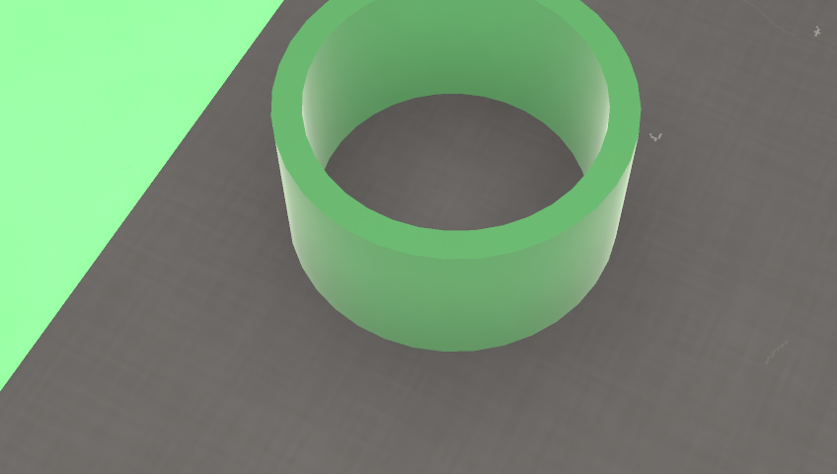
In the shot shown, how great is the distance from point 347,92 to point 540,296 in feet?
0.269

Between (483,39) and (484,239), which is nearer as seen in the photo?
(484,239)

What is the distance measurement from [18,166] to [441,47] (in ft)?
0.409

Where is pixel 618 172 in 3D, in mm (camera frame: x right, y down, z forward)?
(48, -15, 326)

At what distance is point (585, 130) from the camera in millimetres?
370

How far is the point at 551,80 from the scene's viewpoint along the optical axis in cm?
37.5

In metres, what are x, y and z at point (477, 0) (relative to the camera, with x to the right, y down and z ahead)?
(0.016, -0.063, 0.362)

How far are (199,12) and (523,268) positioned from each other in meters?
0.151

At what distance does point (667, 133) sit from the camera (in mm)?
390

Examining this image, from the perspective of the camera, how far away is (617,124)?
33.3cm

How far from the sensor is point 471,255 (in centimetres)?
31.5

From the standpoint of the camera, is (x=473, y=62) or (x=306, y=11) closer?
(x=473, y=62)

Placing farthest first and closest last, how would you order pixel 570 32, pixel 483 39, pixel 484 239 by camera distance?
1. pixel 483 39
2. pixel 570 32
3. pixel 484 239

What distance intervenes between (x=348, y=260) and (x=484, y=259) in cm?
3.6

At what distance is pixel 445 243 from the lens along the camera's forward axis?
0.316 meters

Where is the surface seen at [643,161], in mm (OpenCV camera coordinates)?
(63, -21, 386)

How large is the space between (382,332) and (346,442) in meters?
0.031

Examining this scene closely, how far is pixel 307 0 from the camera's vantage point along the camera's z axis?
417mm

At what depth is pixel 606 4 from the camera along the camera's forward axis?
16.35 inches

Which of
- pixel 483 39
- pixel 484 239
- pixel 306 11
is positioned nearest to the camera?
pixel 484 239

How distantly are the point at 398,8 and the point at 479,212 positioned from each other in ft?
0.198

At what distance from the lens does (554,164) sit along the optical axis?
1.264 ft
